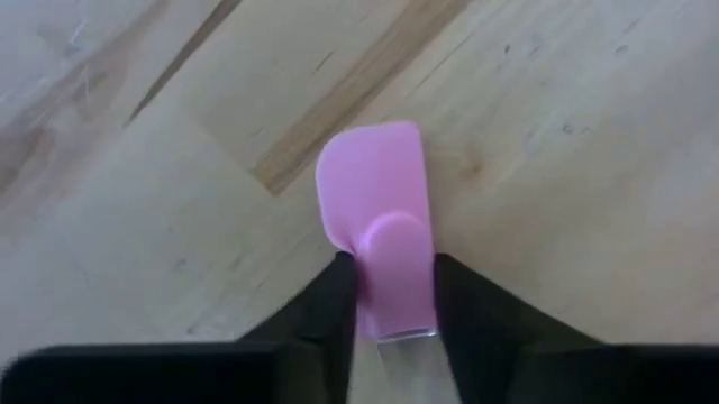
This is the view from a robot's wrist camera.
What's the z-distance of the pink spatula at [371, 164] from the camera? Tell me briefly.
Measured from the camera, the pink spatula at [371, 164] is 102 millimetres away.
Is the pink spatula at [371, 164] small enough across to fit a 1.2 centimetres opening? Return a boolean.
false
